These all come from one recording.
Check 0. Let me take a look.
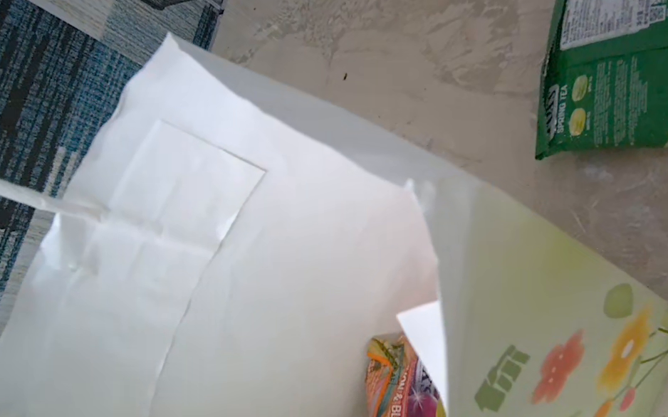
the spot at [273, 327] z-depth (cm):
22.8
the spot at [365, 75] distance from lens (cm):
51.3
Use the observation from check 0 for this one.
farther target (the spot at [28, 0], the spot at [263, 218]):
spot at [28, 0]
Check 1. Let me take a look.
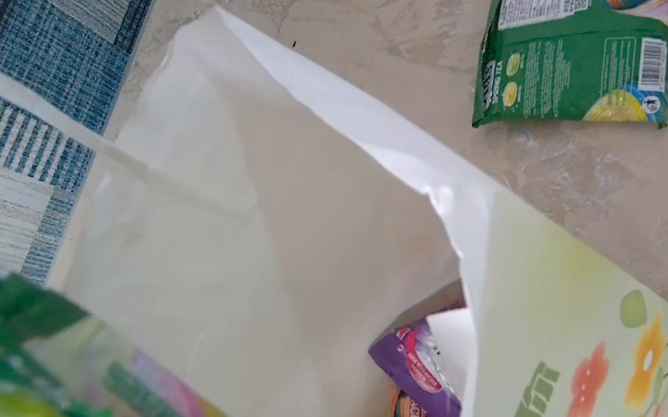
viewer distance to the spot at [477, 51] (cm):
42.0
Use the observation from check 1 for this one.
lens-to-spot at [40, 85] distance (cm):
75.2
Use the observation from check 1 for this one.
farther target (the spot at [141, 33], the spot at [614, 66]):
spot at [141, 33]
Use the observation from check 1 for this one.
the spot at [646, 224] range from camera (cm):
29.3
